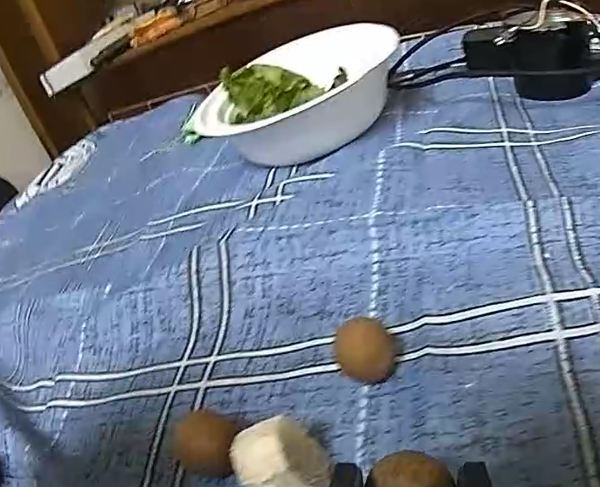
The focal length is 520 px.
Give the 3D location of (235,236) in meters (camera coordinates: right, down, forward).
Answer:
(-0.031, -0.004, 0.246)

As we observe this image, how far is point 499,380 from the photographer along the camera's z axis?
0.149 m

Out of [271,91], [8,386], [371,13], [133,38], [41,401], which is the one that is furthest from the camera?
[133,38]

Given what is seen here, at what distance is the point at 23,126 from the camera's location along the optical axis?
1468 millimetres

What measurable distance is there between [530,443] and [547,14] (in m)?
0.277

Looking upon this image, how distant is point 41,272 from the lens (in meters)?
0.393

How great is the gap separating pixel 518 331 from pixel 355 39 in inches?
10.84

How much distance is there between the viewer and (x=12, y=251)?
478 millimetres

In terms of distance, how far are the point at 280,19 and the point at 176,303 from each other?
59.9cm

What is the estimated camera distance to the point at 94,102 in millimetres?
1113

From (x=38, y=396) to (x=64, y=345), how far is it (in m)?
0.032

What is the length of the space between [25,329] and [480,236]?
0.269 metres

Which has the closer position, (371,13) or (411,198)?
(411,198)

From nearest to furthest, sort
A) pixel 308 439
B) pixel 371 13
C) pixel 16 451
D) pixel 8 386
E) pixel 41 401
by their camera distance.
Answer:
1. pixel 308 439
2. pixel 16 451
3. pixel 41 401
4. pixel 8 386
5. pixel 371 13

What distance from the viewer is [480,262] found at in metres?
0.198

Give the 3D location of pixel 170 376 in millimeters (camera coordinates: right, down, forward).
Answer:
(-57, 55, 217)

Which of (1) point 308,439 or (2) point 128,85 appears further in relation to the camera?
(2) point 128,85

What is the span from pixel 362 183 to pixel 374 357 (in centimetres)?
12.0

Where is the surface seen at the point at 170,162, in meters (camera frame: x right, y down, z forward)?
(-0.116, -0.075, 0.455)

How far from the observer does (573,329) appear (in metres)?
0.152

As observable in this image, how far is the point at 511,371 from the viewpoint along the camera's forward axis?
0.490 ft

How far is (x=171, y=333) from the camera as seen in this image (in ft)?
0.785

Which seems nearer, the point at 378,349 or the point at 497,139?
the point at 378,349
